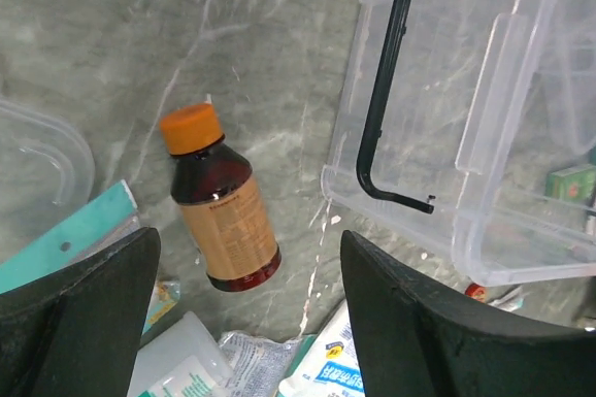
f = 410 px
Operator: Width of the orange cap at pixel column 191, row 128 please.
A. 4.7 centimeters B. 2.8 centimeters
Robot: B. 2.8 centimeters
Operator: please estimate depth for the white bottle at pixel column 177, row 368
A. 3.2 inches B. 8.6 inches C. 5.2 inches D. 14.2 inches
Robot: B. 8.6 inches
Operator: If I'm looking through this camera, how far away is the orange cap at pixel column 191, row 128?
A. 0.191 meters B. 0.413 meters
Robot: A. 0.191 meters
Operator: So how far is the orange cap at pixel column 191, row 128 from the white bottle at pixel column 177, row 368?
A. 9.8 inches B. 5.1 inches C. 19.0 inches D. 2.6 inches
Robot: B. 5.1 inches
